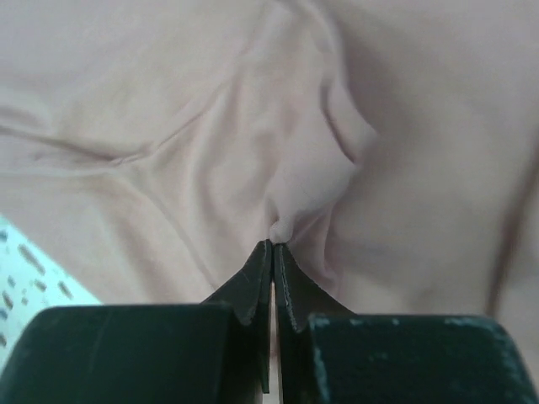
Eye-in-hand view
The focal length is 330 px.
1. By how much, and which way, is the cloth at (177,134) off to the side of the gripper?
4.8 cm to the left
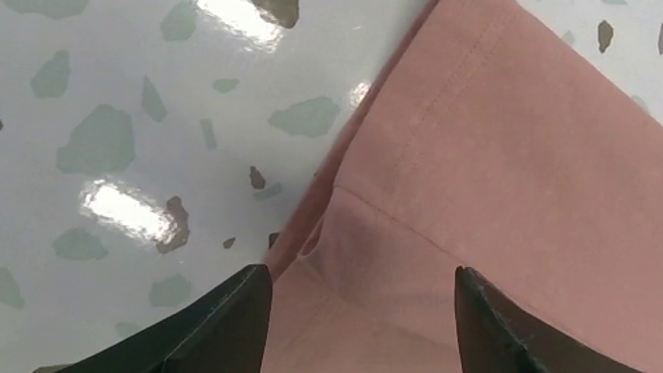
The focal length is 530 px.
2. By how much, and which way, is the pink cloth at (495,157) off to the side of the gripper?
5.1 cm to the right
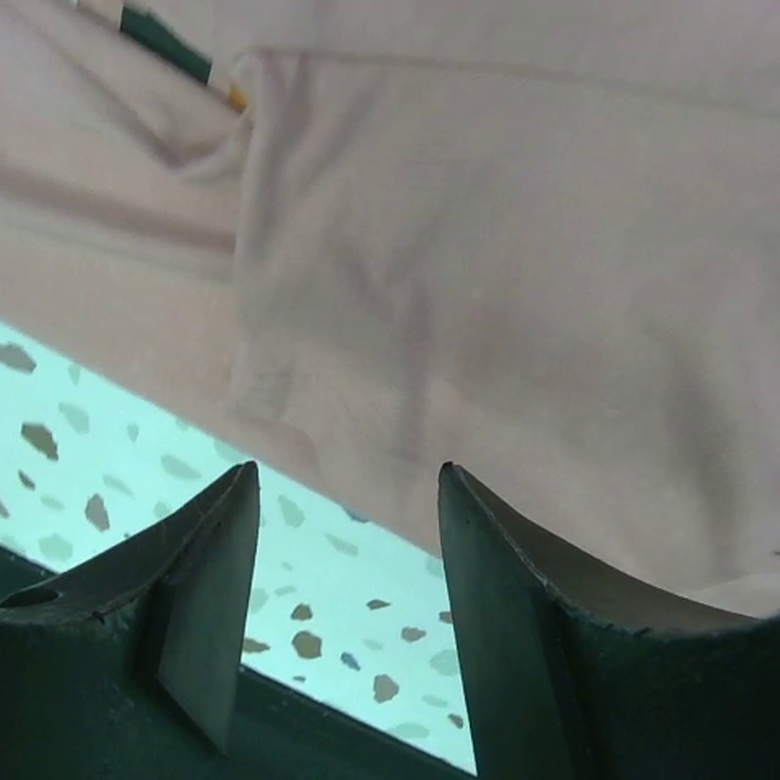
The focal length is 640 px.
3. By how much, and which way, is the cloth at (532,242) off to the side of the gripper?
5.1 cm to the right
